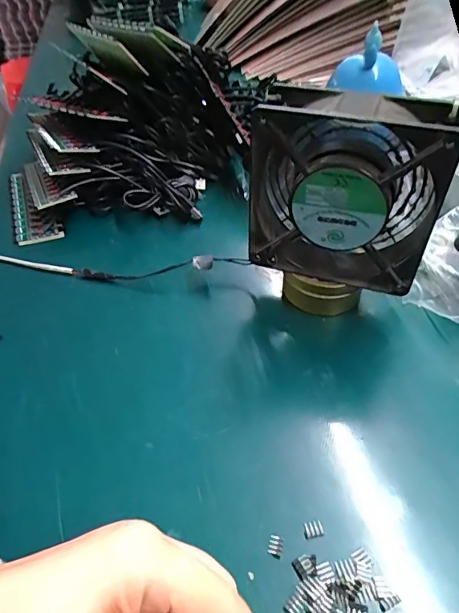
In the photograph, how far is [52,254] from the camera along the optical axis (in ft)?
1.421

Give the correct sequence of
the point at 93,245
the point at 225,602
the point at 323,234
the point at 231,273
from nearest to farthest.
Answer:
1. the point at 225,602
2. the point at 323,234
3. the point at 231,273
4. the point at 93,245

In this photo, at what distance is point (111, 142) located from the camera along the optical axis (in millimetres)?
445

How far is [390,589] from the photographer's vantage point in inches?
8.65

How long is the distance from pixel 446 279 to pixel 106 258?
1.024ft

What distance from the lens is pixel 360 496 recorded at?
25.2cm

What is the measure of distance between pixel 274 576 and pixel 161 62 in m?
0.454

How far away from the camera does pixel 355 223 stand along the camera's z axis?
299 millimetres

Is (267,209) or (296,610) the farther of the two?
(267,209)

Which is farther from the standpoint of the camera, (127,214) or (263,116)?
(127,214)

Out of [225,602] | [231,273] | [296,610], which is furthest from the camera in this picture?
[231,273]

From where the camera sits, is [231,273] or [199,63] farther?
[199,63]

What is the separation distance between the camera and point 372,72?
0.388m

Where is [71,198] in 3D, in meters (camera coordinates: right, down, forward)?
(-0.150, -0.103, 0.427)

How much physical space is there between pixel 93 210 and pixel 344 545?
0.374 meters

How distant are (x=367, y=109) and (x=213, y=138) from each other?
304 millimetres

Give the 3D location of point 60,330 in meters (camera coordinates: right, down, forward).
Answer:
(-0.138, 0.020, 0.360)

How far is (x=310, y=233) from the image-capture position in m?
0.317

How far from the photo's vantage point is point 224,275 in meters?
0.384

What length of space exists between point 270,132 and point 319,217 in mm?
63

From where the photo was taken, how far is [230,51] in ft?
2.400

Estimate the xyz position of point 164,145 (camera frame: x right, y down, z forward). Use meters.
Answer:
(-0.069, -0.168, 0.476)

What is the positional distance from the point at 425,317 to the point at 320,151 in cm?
15.6
